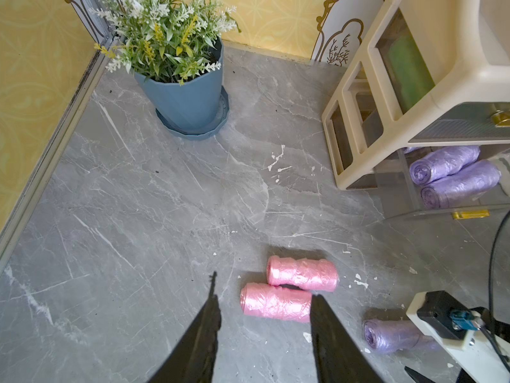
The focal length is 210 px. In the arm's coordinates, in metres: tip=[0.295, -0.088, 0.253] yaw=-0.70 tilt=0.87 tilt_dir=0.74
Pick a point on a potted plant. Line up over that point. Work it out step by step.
Potted plant: pixel (170, 49)
Where the gripper would land: (238, 288)
Gap right in the image ≈ -0.099 m
Gap up in the image ≈ 0.248 m
Image right, in the arm's axes = (cos(yaw), sin(yaw)) = (cos(-0.70), sin(-0.70)) = (0.765, -0.644)
Image up, in the arm's axes = (-sin(yaw), cos(yaw)) = (0.644, 0.765)
Move = gap right × image right + gap up × image up = -0.099 × (0.765, -0.644) + 0.248 × (0.644, 0.765) = (0.084, 0.253) m
Target = tip + move = (0.295, -0.088) + (0.084, 0.253) = (0.379, 0.165) m
Length of the move = √(0.084² + 0.253²) = 0.267 m
Already lined up (within 0.02 m)? 0.267 ≥ 0.02, so no
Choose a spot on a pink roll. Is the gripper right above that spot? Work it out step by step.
Pink roll: pixel (309, 274)
Where the gripper would land: (238, 288)
Gap right in the image ≈ 0.099 m
Gap up in the image ≈ 0.017 m
Image right, in the arm's axes = (cos(yaw), sin(yaw)) = (cos(-0.70), sin(-0.70)) = (0.765, -0.644)
Image up, in the arm's axes = (-sin(yaw), cos(yaw)) = (0.644, 0.765)
Move = gap right × image right + gap up × image up = 0.099 × (0.765, -0.644) + 0.017 × (0.644, 0.765) = (0.087, -0.051) m
Target = tip + move = (0.295, -0.088) + (0.087, -0.051) = (0.382, -0.139) m
Length of the move = √(0.087² + (-0.051)²) = 0.101 m
Lined up (within 0.02 m)? 0.101 ≥ 0.02, so no
